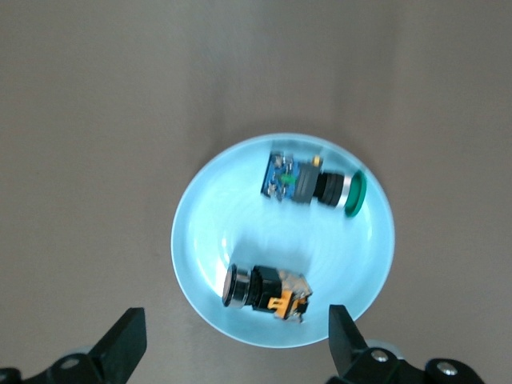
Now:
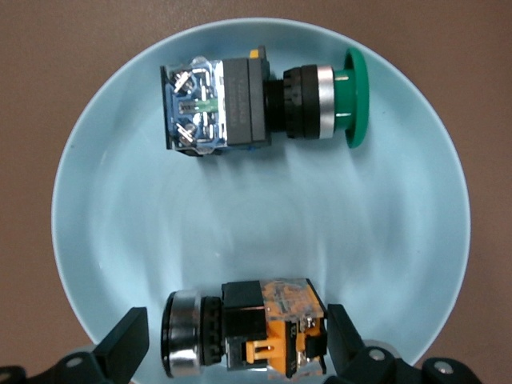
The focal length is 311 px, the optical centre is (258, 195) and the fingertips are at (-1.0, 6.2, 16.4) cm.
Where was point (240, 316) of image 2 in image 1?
[270, 284]
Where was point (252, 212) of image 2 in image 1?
[282, 231]
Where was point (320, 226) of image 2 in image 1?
[316, 248]
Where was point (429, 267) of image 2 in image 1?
[363, 283]
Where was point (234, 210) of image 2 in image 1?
[273, 228]
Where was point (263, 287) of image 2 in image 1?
[279, 272]
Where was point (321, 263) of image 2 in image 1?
[310, 267]
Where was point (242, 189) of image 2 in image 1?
[281, 218]
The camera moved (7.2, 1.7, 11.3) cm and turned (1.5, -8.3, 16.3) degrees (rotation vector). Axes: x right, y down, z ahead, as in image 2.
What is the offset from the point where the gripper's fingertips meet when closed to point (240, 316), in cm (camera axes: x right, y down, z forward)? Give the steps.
In image 1: (270, 284)
Lens distortion: small
Corrected for the turn = (270, 284) rotated by (-1.5, 8.3, -16.3) degrees = (342, 281)
Parallax in x = 342 − 240 = 102 px
Pixels from centre = 342 − 258 = 84 px
Depth = (focal length × move right − pixels from centre × move ahead) ÷ parallax = (311 × 7.2 − 84 × 11.3) ÷ 102 = (2239.2 − 949.2) ÷ 102 = 1290 ÷ 102 = 12.6 cm
Right of the camera = (x − centre x) × depth ÷ focal length = (240 − 258) × 12.6 ÷ 311 = -0.7 cm
Down from the camera = (y − centre y) × depth ÷ focal length = (316 − 195) × 12.6 ÷ 311 = 4.9 cm
Offset = (right, down, depth) − fingertips = (-0.7, 4.9, 12.6) − (-1.0, 6.2, 16.4) = (0.3, -1.3, -3.8) cm
Between the fingers? maybe
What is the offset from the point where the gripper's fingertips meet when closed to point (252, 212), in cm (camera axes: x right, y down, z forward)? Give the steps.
In image 1: (282, 231)
Lens distortion: small
Corrected for the turn = (282, 231) rotated by (-1.5, 8.3, -16.3) degrees = (338, 225)
Parallax in x = 338 − 252 = 86 px
Pixels from centre = 338 − 258 = 80 px
Depth = (focal length × move right − pixels from centre × move ahead) ÷ parallax = (311 × 7.2 − 80 × 11.3) ÷ 86 = (2239.2 − 904) ÷ 86 = 1335.2 ÷ 86 = 15.5 cm
Right of the camera = (x − centre x) × depth ÷ focal length = (252 − 258) × 15.5 ÷ 311 = -0.3 cm
Down from the camera = (y − centre y) × depth ÷ focal length = (212 − 195) × 15.5 ÷ 311 = 0.8 cm
Offset = (right, down, depth) − fingertips = (-0.3, 0.8, 15.5) − (-1.0, 6.2, 16.4) = (0.7, -5.4, -0.9) cm
Between the fingers? no
